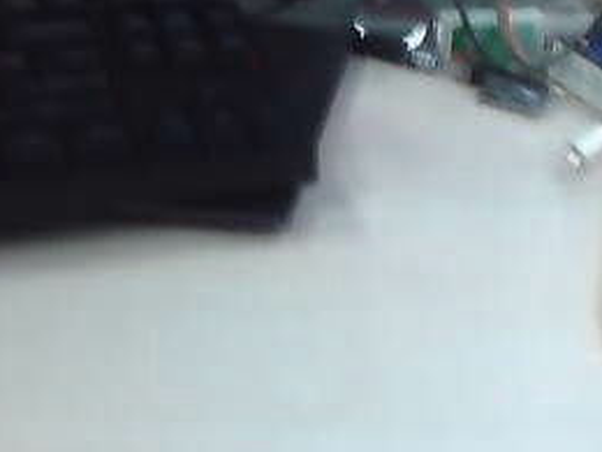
The camera sees pixel (408, 256) at a depth of 42cm.
Pixel (387, 205) lies at roughly 45cm from the camera.
Along the camera's viewing axis, pixel (450, 40) is 58cm out.
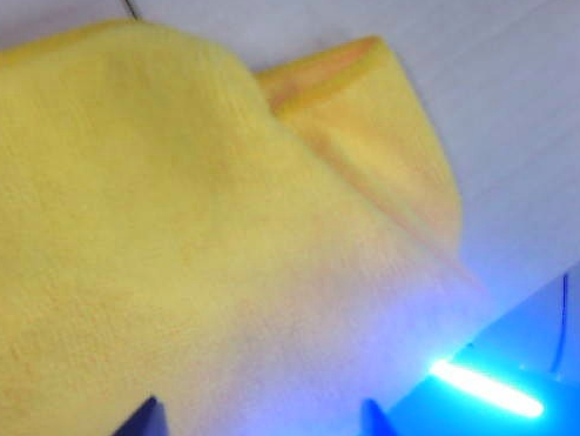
The camera sees pixel (68, 198) at a depth of 17cm.
Pixel (466, 143) lies at roughly 21cm from the camera.
Along the camera's viewing axis, pixel (483, 252) is 22cm out.
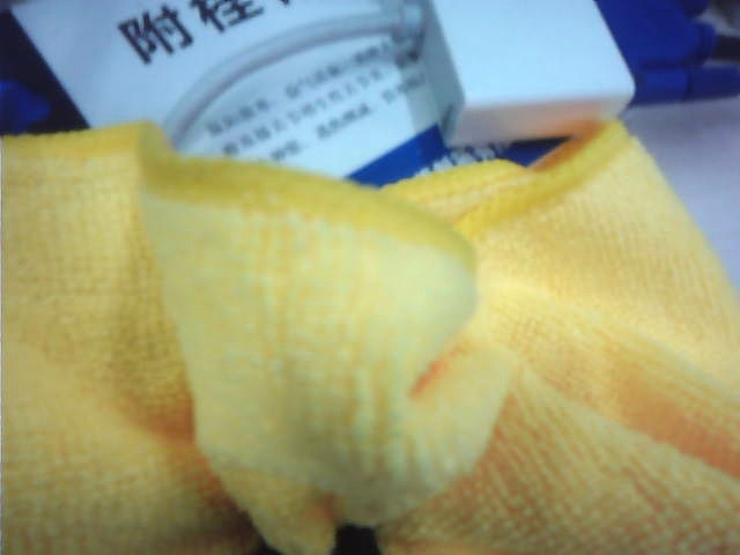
The camera sees pixel (394, 443) at a depth of 8cm.
Pixel (239, 281) lies at roughly 7cm from the camera.
Along the camera's viewing axis, pixel (261, 397) is 8cm out.
